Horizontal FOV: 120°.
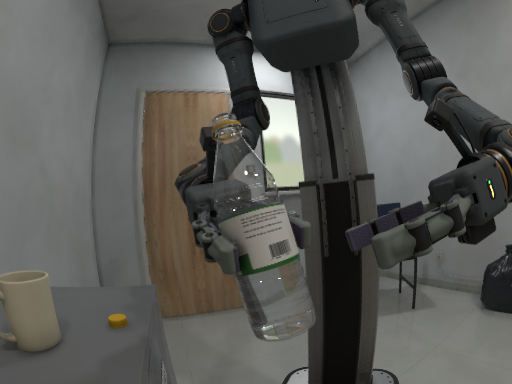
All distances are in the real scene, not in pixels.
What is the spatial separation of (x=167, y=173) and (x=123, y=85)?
94.8cm

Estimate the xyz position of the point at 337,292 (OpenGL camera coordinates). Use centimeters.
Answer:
(21.7, -26.7, -58.8)

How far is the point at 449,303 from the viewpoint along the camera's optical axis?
1.331 m

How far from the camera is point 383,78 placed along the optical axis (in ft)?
7.215

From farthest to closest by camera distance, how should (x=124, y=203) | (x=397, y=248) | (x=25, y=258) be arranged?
(x=124, y=203)
(x=25, y=258)
(x=397, y=248)

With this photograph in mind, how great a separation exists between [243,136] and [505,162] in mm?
473

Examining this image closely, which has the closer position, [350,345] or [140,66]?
[350,345]

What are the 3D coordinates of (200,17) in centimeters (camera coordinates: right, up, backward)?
(-49.7, 156.3, -176.1)

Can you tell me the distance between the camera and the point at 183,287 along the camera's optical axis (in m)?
1.891

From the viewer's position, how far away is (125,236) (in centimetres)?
177.2

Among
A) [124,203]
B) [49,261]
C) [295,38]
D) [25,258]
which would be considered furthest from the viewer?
[124,203]

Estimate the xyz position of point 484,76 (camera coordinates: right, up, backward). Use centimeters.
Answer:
(178.2, 90.1, -115.0)

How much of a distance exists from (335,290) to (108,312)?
53.7 centimetres

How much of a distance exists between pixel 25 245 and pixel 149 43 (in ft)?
7.000

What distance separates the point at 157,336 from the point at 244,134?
45.6cm

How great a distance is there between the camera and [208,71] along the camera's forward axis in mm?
2149

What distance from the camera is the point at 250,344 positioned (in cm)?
136.9

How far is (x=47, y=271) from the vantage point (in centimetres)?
84.7

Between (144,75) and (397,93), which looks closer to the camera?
(144,75)

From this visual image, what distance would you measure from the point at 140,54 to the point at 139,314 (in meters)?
2.394

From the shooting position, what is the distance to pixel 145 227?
1840mm

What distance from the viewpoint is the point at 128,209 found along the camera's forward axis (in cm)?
180.3

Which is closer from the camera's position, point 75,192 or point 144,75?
point 75,192
